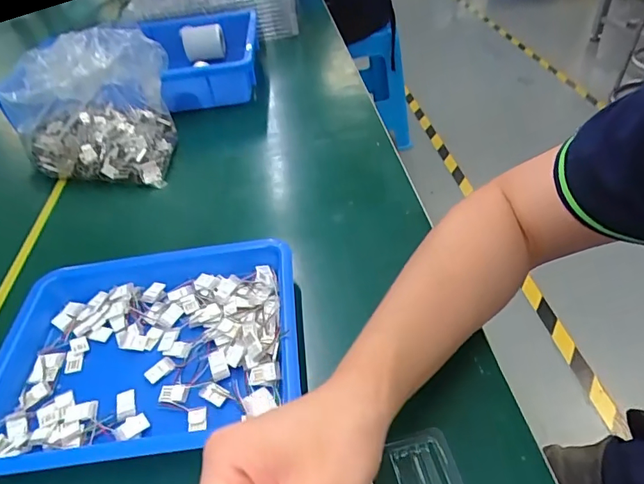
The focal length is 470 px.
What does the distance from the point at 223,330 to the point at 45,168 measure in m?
0.36

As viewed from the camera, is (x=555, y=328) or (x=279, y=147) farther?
(x=555, y=328)

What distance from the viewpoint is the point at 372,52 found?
65.31 inches

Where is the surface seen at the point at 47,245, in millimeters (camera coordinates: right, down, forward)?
(-330, 5, 556)

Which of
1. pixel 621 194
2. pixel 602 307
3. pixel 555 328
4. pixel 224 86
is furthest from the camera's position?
pixel 555 328

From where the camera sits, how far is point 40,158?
1.812 ft

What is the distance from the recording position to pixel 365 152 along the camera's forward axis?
530 mm

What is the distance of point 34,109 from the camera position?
553 mm

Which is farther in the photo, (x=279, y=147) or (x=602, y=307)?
(x=602, y=307)

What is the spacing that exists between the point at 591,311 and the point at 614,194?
77.4 cm

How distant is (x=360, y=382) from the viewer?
8.97 inches

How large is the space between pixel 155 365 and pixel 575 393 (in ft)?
3.48

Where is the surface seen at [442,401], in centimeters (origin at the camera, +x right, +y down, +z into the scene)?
(7.7, 10.1, 30.0)

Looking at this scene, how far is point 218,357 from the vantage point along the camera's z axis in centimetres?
32.9

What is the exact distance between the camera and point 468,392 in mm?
303

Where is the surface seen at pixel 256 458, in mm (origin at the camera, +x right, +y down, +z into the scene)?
(-27, 90, 196)

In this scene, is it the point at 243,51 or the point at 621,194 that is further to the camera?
the point at 243,51

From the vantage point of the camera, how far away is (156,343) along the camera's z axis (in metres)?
0.35

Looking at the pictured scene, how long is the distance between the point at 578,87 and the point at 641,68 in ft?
0.77

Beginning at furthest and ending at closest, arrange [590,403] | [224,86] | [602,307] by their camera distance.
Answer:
[590,403] → [602,307] → [224,86]

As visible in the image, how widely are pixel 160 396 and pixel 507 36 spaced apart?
106.54 inches

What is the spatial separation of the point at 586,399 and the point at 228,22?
1.09 m

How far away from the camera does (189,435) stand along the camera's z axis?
0.28 m
